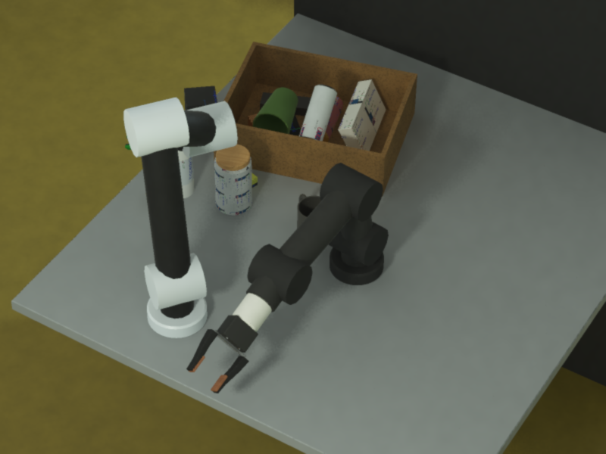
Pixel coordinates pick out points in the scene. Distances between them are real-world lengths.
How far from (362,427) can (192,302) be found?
17.85 inches

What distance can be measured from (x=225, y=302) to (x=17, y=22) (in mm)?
2298

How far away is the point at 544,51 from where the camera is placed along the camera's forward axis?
4.227 metres

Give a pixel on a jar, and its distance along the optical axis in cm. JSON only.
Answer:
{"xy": [233, 180], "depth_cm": 398.9}

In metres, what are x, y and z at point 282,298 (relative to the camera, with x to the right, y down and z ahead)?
(-0.040, 0.143, 3.639)

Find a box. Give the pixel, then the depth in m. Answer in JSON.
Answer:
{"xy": [362, 116], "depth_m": 4.190}

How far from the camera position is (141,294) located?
3898 millimetres

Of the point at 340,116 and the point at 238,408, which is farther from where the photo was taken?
the point at 340,116

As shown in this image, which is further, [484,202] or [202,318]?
[484,202]

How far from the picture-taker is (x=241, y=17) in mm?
5926

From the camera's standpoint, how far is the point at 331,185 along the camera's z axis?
374.2cm

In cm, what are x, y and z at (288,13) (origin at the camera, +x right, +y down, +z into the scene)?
(-4.6, -69.3, 594.0)

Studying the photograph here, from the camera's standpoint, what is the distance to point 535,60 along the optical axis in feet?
13.975

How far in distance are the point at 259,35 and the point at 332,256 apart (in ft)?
6.735

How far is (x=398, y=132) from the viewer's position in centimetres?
414.4

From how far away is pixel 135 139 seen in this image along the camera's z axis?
11.555 ft

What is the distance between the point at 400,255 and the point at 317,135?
33.9cm

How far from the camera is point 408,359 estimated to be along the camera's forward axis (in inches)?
148.71

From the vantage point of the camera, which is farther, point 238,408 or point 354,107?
point 354,107
